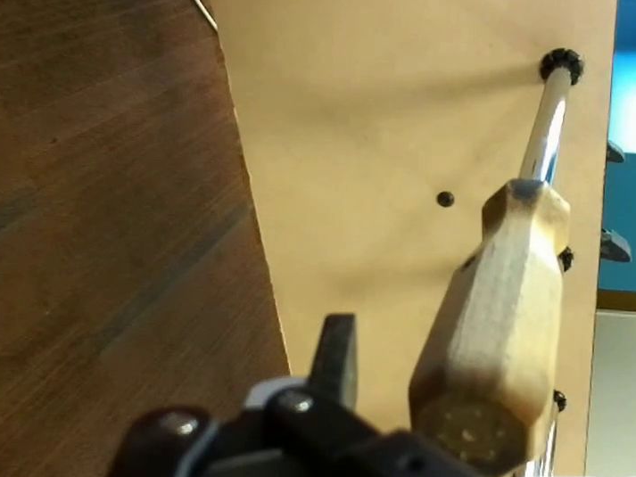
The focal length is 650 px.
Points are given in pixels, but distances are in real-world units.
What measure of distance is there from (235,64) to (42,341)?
835mm

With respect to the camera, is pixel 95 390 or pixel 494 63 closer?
pixel 494 63

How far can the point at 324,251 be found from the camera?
594 mm

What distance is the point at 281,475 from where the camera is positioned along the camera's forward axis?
11.4cm

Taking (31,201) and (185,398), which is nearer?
(31,201)

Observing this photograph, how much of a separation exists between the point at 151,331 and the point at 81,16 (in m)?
0.632

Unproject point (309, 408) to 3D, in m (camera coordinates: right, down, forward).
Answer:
(-0.001, 0.030, 0.114)

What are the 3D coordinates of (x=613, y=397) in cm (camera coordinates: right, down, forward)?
(170.2, 91.9, 356.8)

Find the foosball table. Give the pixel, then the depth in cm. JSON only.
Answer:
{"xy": [368, 164], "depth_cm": 53.5}

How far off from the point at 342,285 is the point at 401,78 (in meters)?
0.204

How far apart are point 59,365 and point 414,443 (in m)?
1.248

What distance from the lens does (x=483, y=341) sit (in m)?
0.160

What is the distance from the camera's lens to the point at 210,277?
1669mm

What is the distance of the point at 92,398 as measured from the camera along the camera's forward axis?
130.8 centimetres

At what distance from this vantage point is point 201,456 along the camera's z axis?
4.04 inches

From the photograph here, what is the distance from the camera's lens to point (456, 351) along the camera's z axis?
0.158 metres

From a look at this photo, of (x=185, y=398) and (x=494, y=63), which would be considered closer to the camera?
(x=494, y=63)

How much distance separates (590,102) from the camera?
0.444 meters
